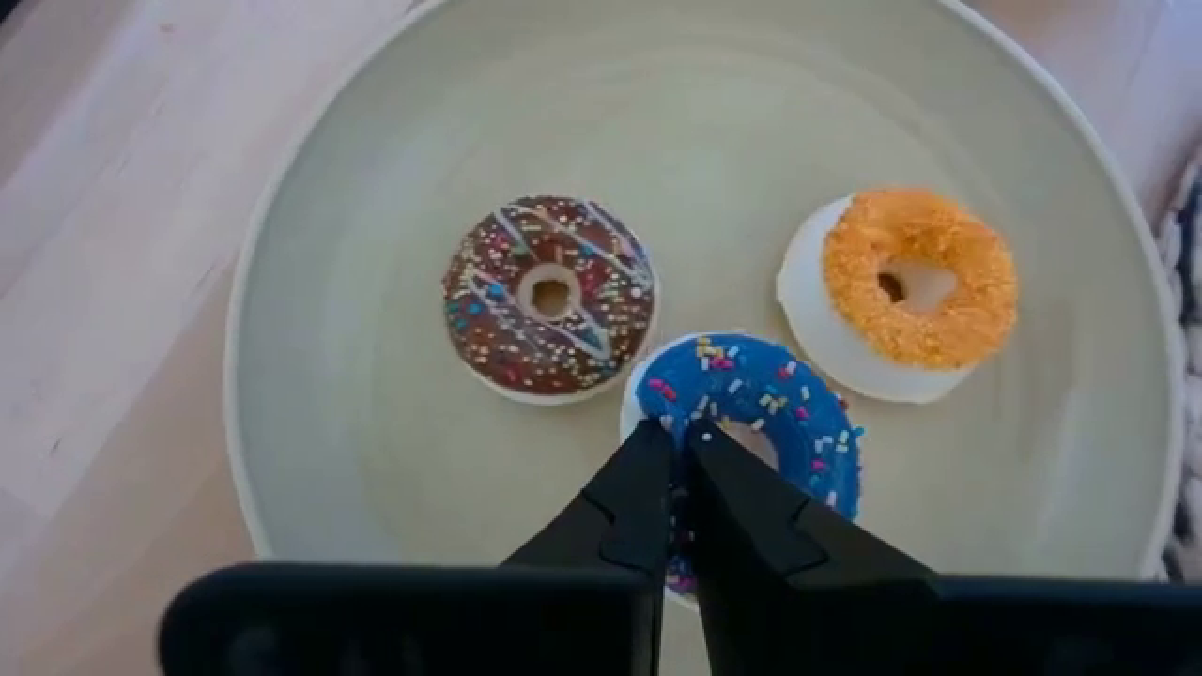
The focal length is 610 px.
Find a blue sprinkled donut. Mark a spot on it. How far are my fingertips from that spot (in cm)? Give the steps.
Where the fingertips would meet: pixel (662, 450), depth ≈ 11.0 cm
Blue sprinkled donut: pixel (733, 378), depth ≈ 10.9 cm
Forward = object depth - fingertip depth = 10.9 - 11.0 = -0.1 cm
Right of the fingertips ≈ 1.3 cm
Down from the fingertips ≈ -1.3 cm
Total distance = sqrt(forward^2 + right^2 + down^2) = sqrt((-0.1)^2 + 1.3^2 + (-1.3)^2) = 1.8 cm
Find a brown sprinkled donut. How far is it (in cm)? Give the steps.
Position in the image: (549, 348)
Opposite edges: (476, 373), (623, 225)
Size in the image = sqrt((623 - 476)^2 + (373 - 225)^2) = 209 px
Actual size ≈ 4.5 cm
Distance = focal length * actual size / size in the image = 610 * 4.5 / 209 = 13.1 cm
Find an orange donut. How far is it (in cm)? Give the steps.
Position in the image: (904, 224)
Opposite edges: (838, 225), (1005, 336)
Size in the image = sqrt((1005 - 838)^2 + (336 - 225)^2) = 201 px
Actual size ≈ 4.1 cm
Distance = focal length * actual size / size in the image = 610 * 4.1 / 201 = 12.4 cm
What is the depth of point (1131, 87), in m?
0.164
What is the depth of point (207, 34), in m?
0.164
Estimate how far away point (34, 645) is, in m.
0.133
